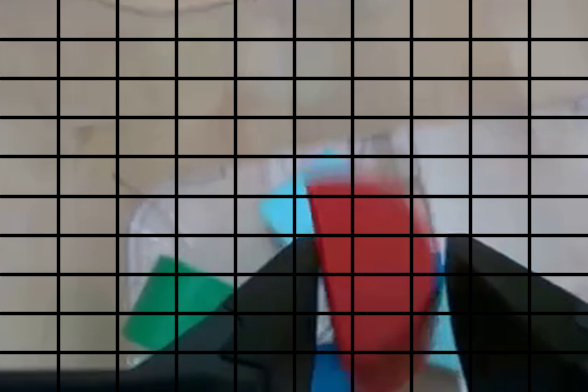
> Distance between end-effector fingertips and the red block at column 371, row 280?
roughly 1.3 cm
